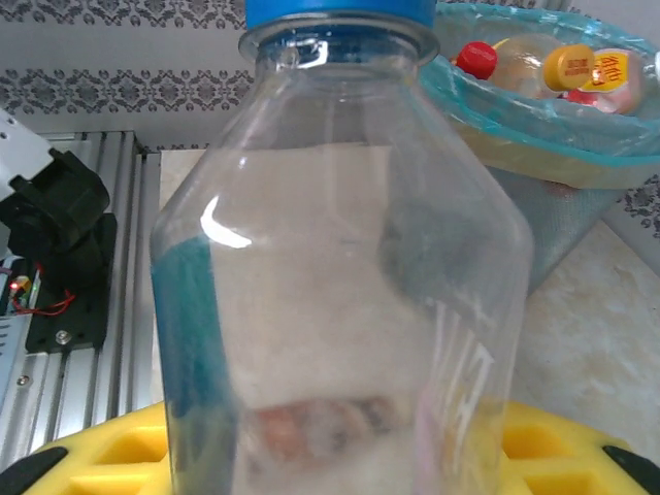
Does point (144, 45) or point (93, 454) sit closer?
point (93, 454)

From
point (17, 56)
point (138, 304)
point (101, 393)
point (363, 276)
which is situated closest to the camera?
point (363, 276)

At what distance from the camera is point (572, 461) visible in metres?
0.06

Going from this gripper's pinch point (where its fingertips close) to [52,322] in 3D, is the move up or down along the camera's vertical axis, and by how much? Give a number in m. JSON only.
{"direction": "down", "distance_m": 0.038}

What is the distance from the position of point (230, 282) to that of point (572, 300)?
593 mm

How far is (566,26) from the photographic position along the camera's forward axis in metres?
0.45

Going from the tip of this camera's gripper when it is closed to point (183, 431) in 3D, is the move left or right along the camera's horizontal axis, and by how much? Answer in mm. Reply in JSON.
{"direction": "left", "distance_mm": 24}

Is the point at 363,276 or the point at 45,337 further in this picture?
the point at 45,337

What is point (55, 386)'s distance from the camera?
0.38 metres

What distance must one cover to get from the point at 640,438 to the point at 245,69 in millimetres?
720

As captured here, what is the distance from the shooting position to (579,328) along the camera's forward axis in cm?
51.1

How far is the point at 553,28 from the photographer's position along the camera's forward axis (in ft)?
1.47

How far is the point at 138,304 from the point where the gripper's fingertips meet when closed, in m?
0.43

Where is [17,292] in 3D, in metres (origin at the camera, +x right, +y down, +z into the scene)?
(-0.345, 0.045, 0.442)

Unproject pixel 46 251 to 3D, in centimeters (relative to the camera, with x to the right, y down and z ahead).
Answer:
(-26.6, -0.1, 37.7)

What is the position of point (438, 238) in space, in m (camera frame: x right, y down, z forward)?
(0.017, -0.002, 0.064)

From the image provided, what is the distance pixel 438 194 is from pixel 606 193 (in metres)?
0.34

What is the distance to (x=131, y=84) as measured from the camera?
2.066 ft

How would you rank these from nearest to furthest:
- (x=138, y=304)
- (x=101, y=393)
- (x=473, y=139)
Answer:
(x=473, y=139) < (x=101, y=393) < (x=138, y=304)

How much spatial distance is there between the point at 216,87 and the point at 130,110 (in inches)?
5.69

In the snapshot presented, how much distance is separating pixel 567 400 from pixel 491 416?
45.9cm

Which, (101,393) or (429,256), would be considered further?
(101,393)

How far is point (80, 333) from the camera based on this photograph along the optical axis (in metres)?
0.41

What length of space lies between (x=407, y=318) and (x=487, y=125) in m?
0.27

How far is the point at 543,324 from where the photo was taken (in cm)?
50.8

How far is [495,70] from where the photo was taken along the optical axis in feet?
1.09

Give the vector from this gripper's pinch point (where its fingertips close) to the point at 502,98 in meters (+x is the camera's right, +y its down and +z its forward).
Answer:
(0.121, -0.144, 0.191)
